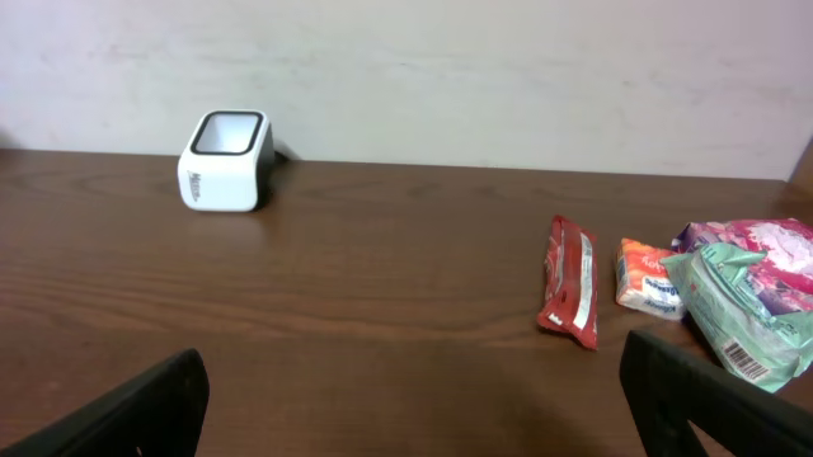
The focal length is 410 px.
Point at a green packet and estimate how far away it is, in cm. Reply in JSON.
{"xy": [760, 342], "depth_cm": 27.1}
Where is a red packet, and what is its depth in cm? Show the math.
Location: (565, 316)
Edges: (546, 283), (596, 283)
Size in pixels = 596 − 546 = 50 px
True size ≈ 4.2 cm
Distance = focal length × true size / size in pixels = 410 × 4.2 / 50 = 34.4 cm
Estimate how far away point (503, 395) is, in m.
0.284
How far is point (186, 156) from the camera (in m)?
0.459
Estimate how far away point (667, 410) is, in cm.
7.8
